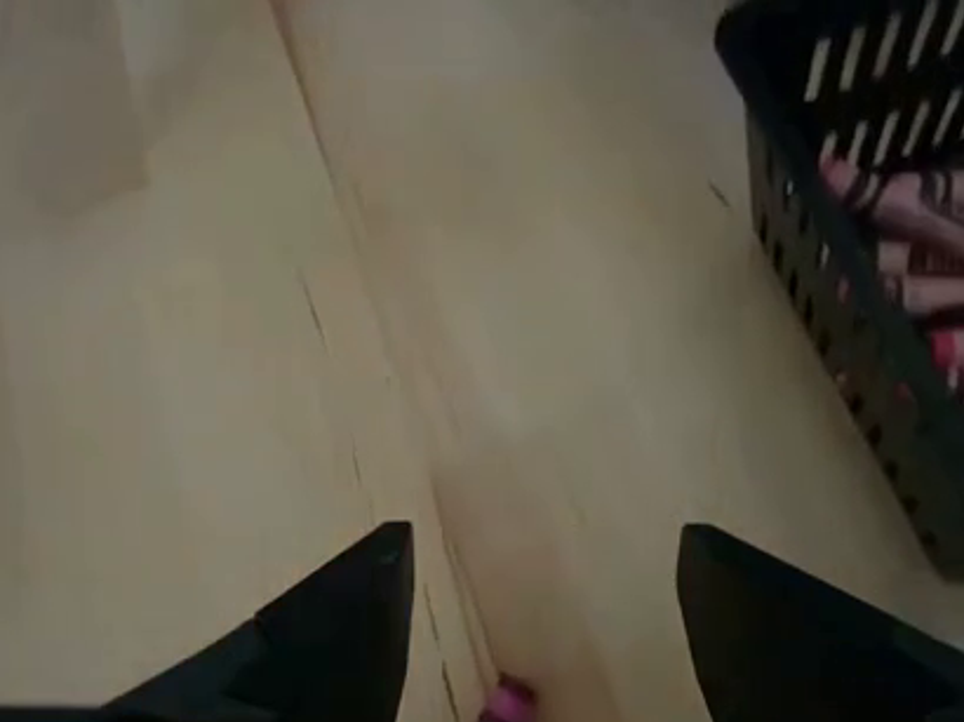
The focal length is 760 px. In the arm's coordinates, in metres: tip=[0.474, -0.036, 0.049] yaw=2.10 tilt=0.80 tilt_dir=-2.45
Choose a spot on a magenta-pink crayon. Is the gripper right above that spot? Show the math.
Magenta-pink crayon: pixel (509, 716)
Going straight down, the gripper lands at: (576, 623)
Gap right in the image: about -0.014 m
Gap up in the image: about -0.017 m
Image right, in the arm's axes = (cos(yaw), sin(yaw)) = (cos(2.10), sin(2.10)) = (-0.505, 0.863)
Image up, in the arm's axes = (-sin(yaw), cos(yaw)) = (-0.863, -0.505)
Move = gap right * image right + gap up * image up = -0.014 * (-0.505, 0.863) + (-0.017) * (-0.863, -0.505) = (0.022, -0.003) m
Goal = tip + move = (0.474, -0.036) + (0.022, -0.003) = (0.496, -0.039) m
Length of the move = sqrt(0.022^2 + (-0.003)^2) = 0.022 m
Lined up (within 0.02 m)? 0.022 >= 0.02, so no
